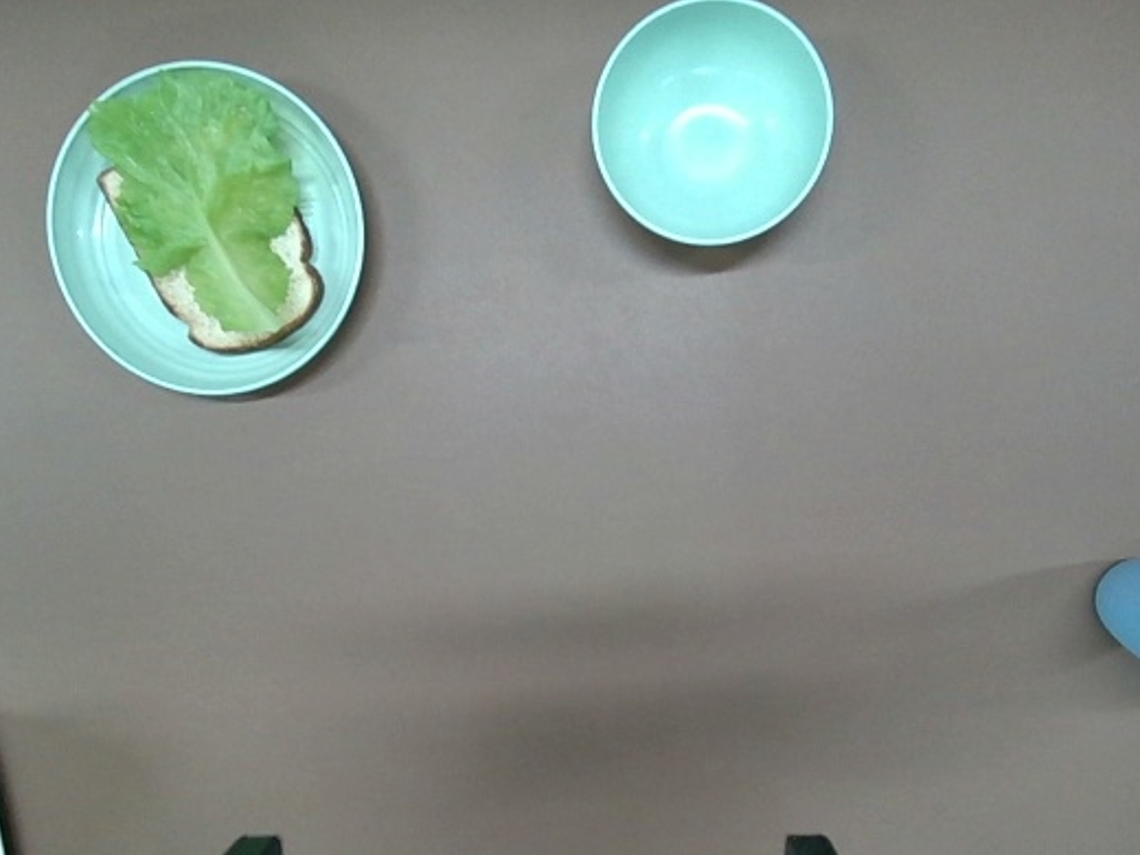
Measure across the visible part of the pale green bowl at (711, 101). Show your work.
Real size ≈ 13.5 cm
Opposite edges: (593, 121), (831, 121)
Size in pixels = 831 - 593 = 238 px
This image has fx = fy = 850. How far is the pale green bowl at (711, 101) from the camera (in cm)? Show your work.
Distance = focal length * real size / size in pixels = 850 * 13.5 / 238 = 48.2 cm
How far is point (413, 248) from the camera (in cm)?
53.6
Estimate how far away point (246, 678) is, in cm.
58.0
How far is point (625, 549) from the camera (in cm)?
55.7
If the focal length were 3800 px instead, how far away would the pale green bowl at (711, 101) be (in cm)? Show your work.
Distance = focal length * real size / size in pixels = 3800 * 13.5 / 238 = 215.5 cm
